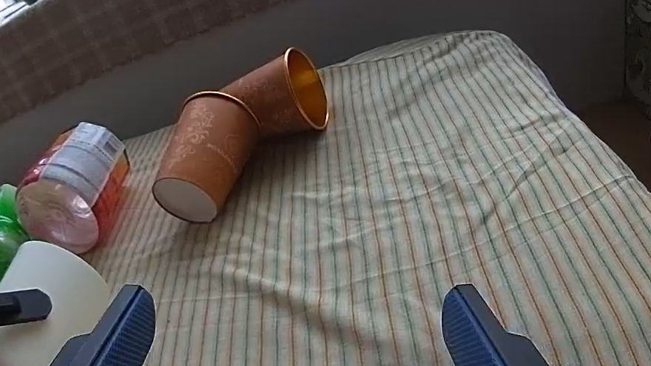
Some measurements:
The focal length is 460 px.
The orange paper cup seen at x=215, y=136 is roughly 5.8cm across.
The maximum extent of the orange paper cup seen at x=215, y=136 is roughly 10.1cm.
